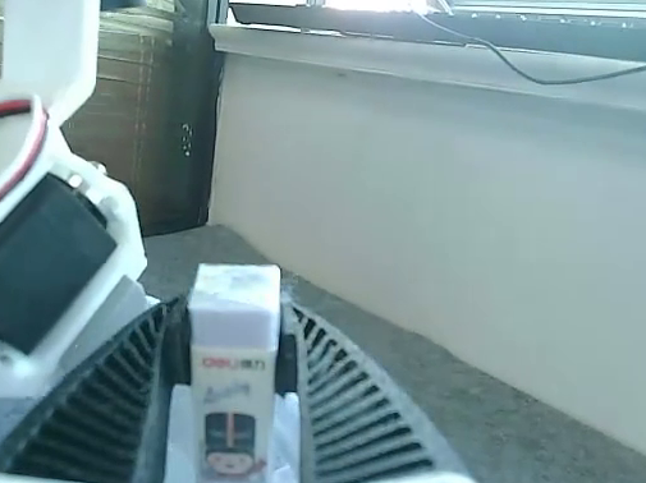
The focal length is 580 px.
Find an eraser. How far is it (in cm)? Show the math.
Position in the image: (230, 392)
Edge pixels: (191, 385), (274, 385)
Size in the image = 274 − 191 = 83 px
Real size ≈ 1.7 cm
Distance = focal length × real size / size in the image = 580 × 1.7 / 83 = 11.9 cm
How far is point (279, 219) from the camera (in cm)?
68.7
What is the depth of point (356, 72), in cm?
56.9
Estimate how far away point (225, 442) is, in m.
0.12
